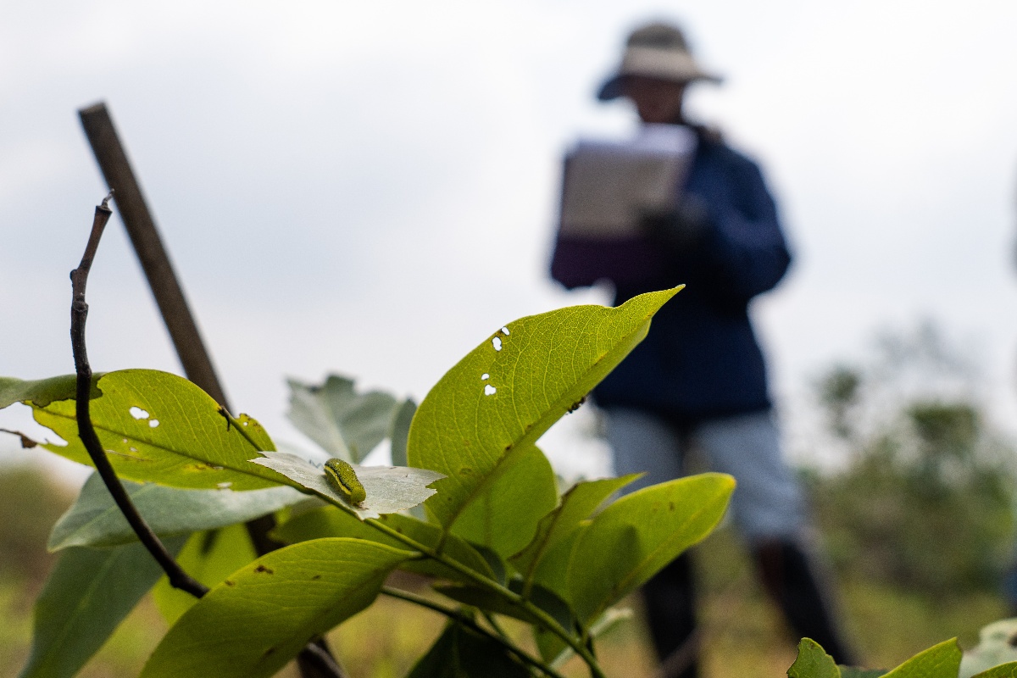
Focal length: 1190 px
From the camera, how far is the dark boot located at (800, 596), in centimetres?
271.8 cm.

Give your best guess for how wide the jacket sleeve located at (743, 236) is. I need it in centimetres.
18.4 cm.

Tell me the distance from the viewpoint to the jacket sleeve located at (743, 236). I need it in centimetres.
270.5 cm.

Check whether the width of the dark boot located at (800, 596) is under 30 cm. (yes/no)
Yes.

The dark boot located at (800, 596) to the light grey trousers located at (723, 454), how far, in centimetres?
36.8 cm.

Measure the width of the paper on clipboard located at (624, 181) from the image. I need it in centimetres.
22.7 cm.

